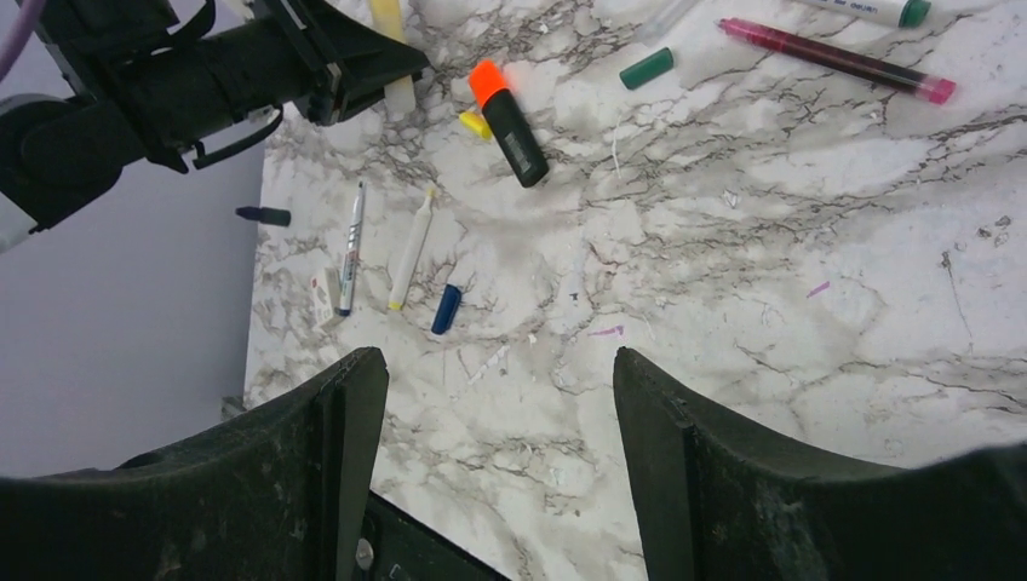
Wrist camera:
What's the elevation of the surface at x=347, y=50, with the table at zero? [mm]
87
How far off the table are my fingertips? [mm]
179
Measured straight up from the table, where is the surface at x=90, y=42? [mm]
230
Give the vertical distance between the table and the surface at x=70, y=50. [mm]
239
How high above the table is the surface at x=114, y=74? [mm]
217
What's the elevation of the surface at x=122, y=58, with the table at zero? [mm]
214
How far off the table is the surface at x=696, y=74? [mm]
0
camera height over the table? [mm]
288
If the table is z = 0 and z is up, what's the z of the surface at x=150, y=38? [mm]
203
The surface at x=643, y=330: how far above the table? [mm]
0
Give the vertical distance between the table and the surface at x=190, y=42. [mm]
179
